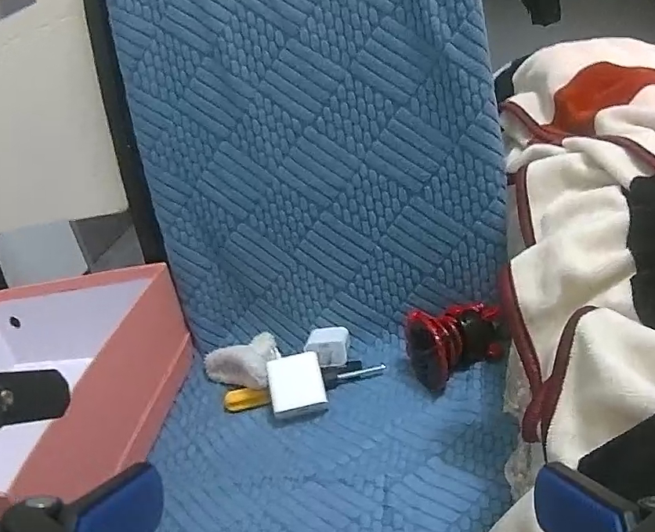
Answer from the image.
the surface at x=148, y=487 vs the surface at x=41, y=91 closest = surface at x=148, y=487
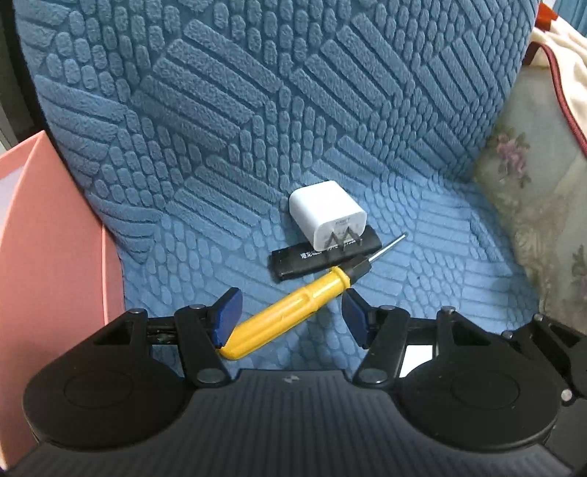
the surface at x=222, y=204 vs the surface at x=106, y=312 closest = surface at x=106, y=312
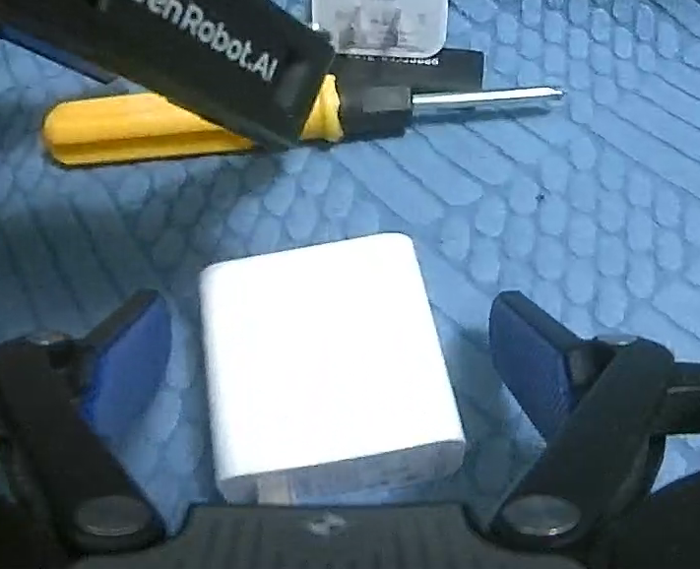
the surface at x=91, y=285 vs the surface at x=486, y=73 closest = surface at x=91, y=285
